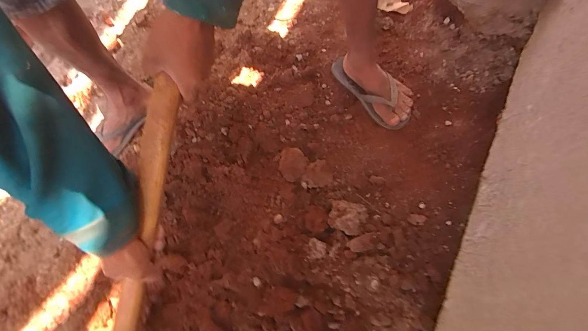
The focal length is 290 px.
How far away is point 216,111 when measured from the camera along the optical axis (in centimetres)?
74.8

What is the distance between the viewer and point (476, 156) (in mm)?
640

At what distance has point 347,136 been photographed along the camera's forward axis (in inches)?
29.42

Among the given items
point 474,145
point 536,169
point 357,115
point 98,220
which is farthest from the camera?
point 357,115

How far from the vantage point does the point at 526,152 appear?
0.441m

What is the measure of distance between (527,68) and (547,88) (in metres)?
0.119

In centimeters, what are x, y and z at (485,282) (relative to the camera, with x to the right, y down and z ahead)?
(26.8, 16.3, 40.2)

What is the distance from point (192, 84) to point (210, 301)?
474mm

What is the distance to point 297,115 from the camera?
28.86 inches

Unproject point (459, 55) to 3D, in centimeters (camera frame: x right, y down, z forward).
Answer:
(42.1, -27.9, 72.9)

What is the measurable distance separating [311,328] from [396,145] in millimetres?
454

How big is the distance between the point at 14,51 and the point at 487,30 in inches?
33.07

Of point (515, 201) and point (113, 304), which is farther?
point (113, 304)

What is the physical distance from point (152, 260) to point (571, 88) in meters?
0.634

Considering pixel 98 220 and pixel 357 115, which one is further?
pixel 357 115

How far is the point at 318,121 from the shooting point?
762mm

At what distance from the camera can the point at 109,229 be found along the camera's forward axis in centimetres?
32.9

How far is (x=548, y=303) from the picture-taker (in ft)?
0.946

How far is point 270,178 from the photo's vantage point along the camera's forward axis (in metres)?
0.720

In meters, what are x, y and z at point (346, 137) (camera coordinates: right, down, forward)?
(0.138, -0.073, 0.747)

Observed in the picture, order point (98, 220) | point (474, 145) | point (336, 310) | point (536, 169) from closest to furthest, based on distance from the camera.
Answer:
point (98, 220) < point (536, 169) < point (336, 310) < point (474, 145)

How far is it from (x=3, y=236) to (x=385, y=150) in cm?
96.0
